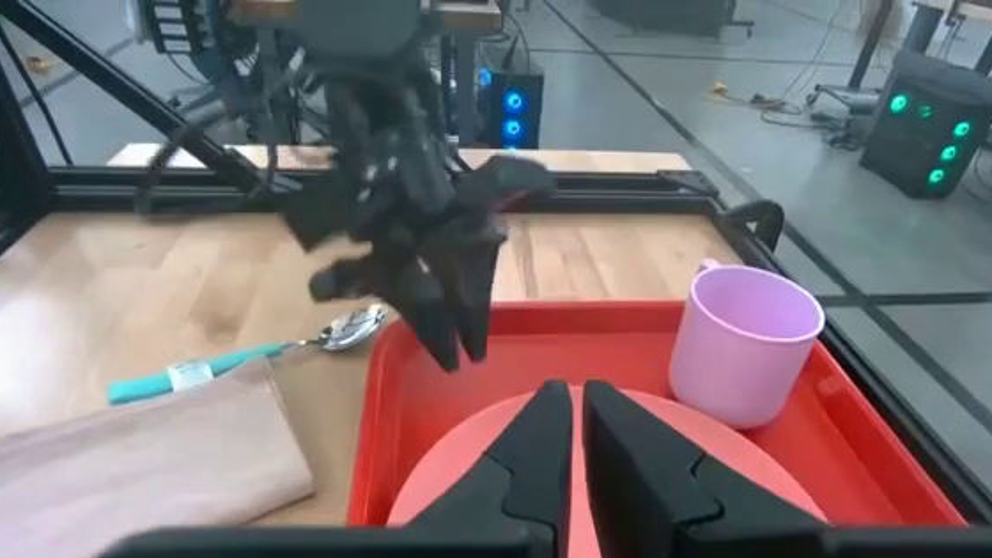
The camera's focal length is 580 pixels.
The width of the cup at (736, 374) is 3.3 in.
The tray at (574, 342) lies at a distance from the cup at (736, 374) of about 5.4 in.
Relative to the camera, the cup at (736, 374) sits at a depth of 15.0 in.
